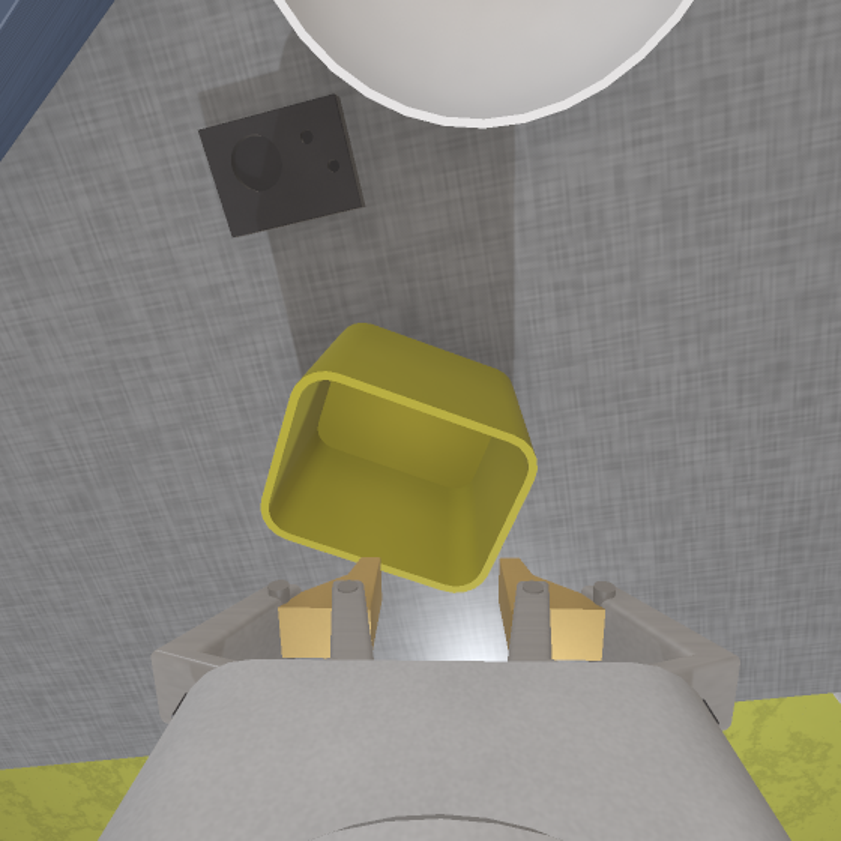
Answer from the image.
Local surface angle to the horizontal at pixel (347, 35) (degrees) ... 50 degrees
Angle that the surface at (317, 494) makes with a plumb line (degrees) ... 0 degrees
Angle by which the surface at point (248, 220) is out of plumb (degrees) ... 90 degrees
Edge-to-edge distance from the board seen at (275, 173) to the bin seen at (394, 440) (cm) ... 5.1cm
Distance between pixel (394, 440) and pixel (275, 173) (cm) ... 14.0cm
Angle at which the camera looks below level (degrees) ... 68 degrees
